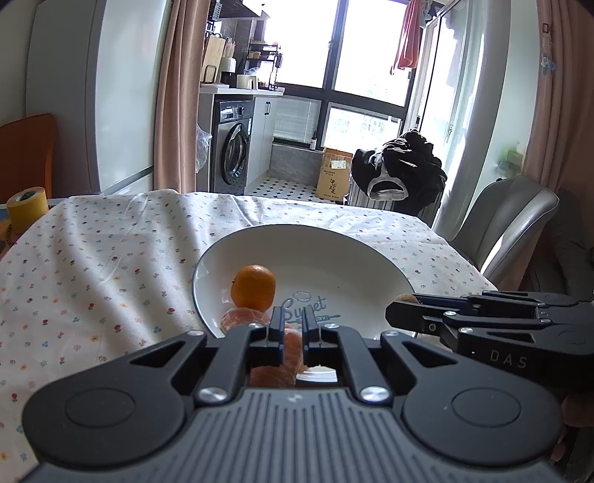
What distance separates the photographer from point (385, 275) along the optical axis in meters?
0.288

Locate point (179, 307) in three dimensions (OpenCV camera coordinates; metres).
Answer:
(-0.104, 0.054, 0.234)

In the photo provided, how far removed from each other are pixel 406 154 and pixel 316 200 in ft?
4.532

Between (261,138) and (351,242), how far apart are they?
7.437 ft

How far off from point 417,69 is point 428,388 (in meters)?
2.655

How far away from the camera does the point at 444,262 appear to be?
1.279ft

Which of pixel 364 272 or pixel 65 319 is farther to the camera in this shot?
pixel 364 272

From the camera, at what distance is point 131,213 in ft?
1.226

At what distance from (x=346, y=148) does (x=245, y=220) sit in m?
2.565

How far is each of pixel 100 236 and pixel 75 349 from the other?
190mm

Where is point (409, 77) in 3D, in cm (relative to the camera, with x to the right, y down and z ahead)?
(108.8, -159.6, 206.6)

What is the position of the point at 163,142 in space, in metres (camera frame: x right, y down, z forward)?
(-0.553, -0.449, 1.024)

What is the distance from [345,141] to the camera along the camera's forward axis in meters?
2.668

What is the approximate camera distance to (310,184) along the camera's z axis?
2.761 m

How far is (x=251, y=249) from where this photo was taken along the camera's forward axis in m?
0.295

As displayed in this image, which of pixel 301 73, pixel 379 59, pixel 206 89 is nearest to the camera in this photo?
pixel 206 89

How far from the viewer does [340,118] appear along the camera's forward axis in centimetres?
256.1

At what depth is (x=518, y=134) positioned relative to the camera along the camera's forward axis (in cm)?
90.1

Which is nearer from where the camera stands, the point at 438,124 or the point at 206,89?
the point at 206,89

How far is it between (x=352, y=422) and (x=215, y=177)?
5.745ft

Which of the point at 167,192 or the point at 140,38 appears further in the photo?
the point at 140,38

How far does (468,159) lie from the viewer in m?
1.040

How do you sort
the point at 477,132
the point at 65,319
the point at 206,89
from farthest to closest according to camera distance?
1. the point at 206,89
2. the point at 477,132
3. the point at 65,319
